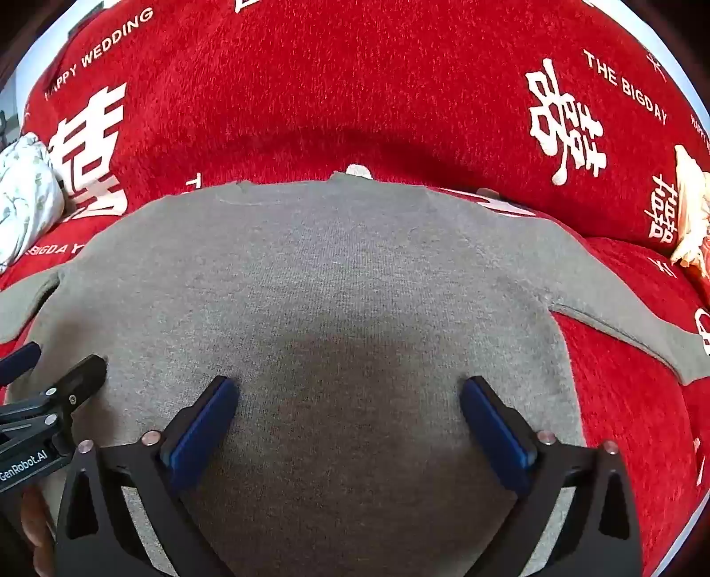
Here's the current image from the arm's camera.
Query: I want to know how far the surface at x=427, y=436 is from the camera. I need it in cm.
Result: 9.3
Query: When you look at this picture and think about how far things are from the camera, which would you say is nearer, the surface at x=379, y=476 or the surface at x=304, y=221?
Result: surface at x=379, y=476
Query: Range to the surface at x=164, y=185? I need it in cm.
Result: 34.4
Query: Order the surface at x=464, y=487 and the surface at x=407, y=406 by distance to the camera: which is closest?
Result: surface at x=464, y=487
